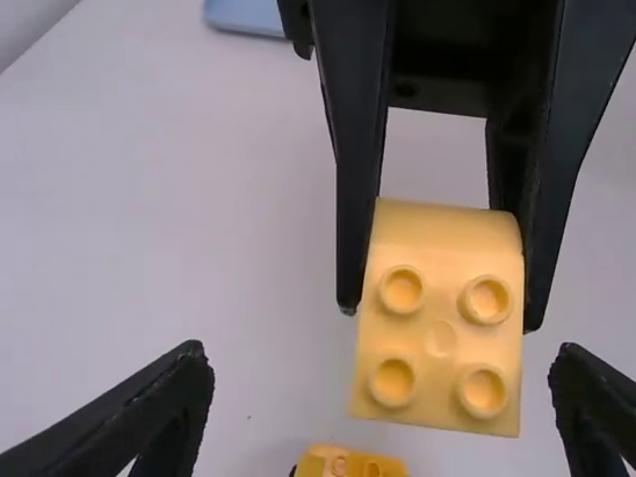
the yellow block at [326, 460] distance from fingertips:
155 millimeters
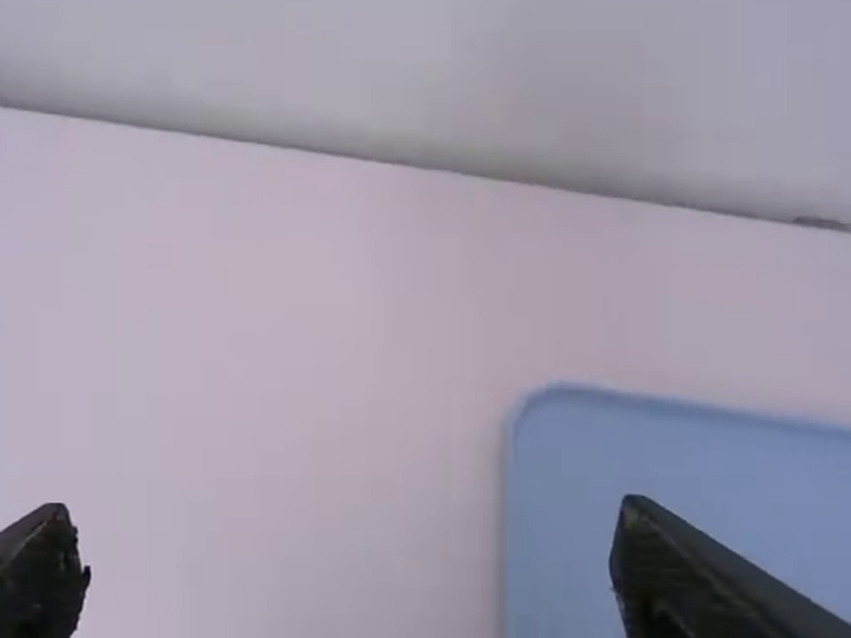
the blue tray at [796, 496] distance from fingertips:
333 millimeters
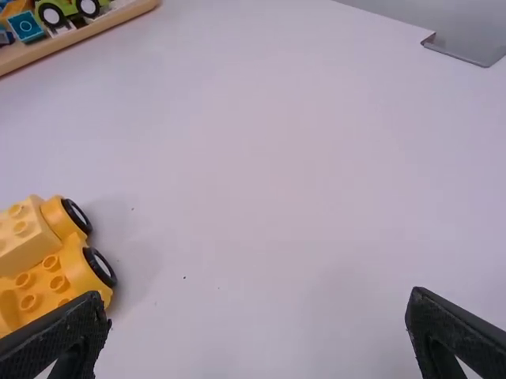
the block at [28, 240] distance from fingertips:
141 millimeters
